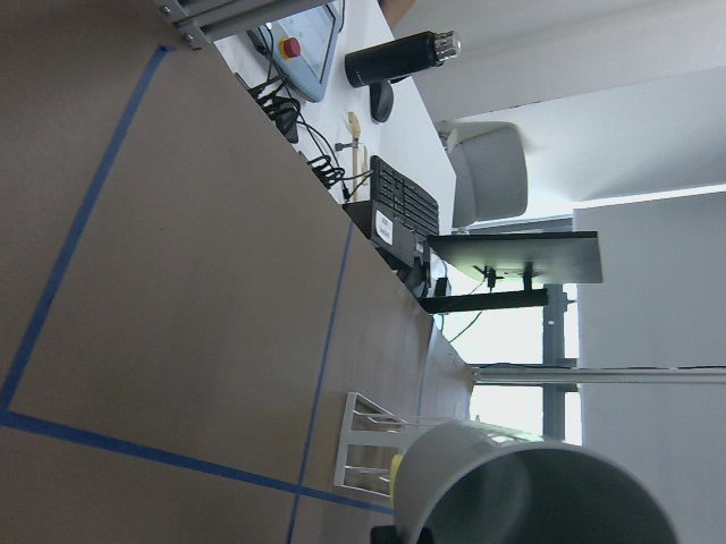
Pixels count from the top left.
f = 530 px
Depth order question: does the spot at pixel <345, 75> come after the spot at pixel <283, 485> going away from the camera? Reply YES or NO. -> YES.
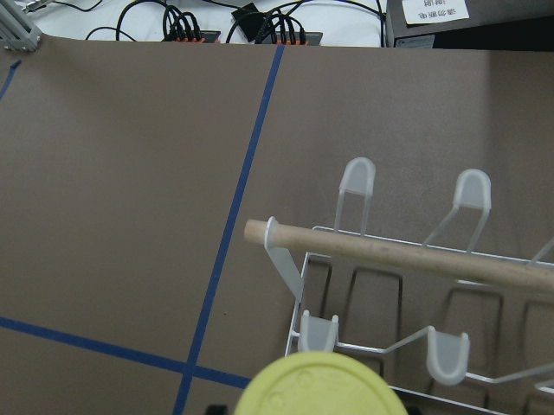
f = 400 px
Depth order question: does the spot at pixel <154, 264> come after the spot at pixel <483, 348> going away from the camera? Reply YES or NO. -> YES.
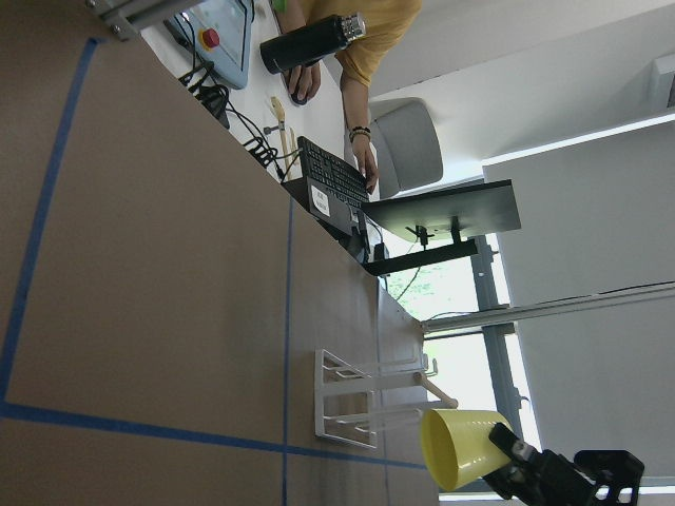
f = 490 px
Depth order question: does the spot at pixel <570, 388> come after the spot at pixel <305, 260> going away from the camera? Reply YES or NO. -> YES.
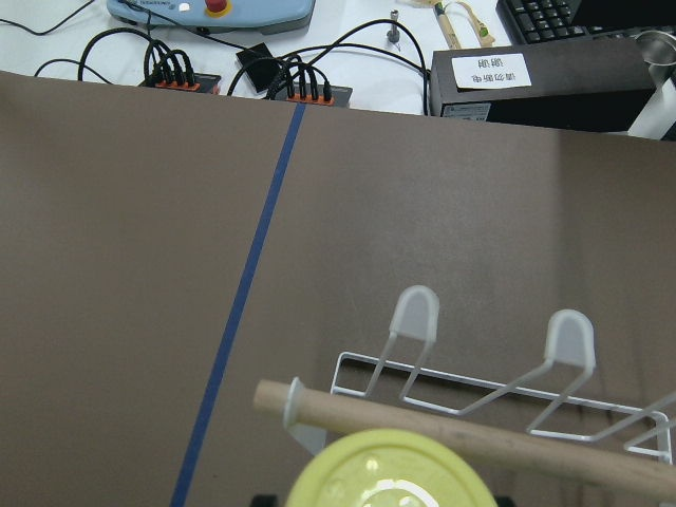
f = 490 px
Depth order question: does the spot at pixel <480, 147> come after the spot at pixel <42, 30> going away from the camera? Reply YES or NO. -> NO.
